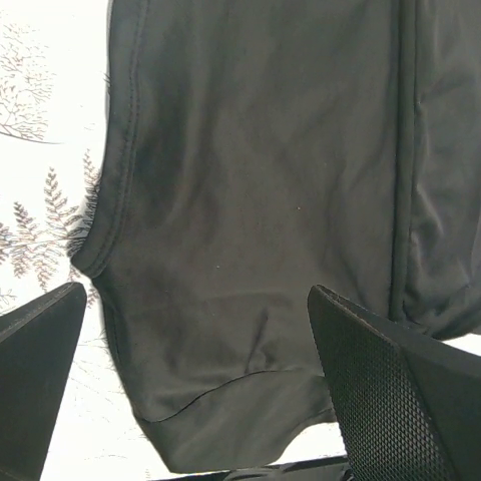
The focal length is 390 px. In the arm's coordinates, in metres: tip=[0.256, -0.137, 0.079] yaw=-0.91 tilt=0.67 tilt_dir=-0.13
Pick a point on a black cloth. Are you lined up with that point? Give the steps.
Black cloth: at (301, 144)
Going straight down, the gripper lands at: (132, 233)
Gap right in the image ≈ 0.104 m
Gap up in the image ≈ 0.037 m
Image right, in the arm's axes = (cos(yaw), sin(yaw)) = (cos(-0.91), sin(-0.91)) = (0.614, -0.790)
Image up, in the arm's axes = (-sin(yaw), cos(yaw)) = (0.790, 0.614)
Move = gap right · image right + gap up · image up = 0.104 · (0.614, -0.790) + 0.037 · (0.790, 0.614) = (0.093, -0.059) m
Goal = tip + move = (0.256, -0.137) + (0.093, -0.059) = (0.349, -0.196) m
Length of the move = √(0.093² + (-0.059)²) = 0.110 m
Lined up (within 0.02 m)? 0.110 ≥ 0.02, so no
